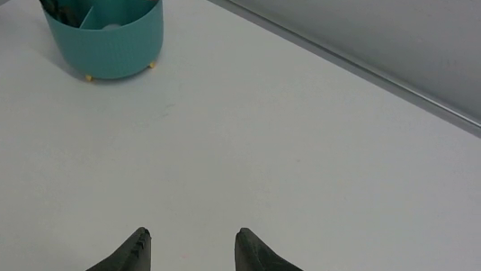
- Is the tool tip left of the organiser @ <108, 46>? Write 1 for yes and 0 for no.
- 0
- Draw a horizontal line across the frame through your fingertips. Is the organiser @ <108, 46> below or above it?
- above
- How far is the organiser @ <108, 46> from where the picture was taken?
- 42.0 centimetres
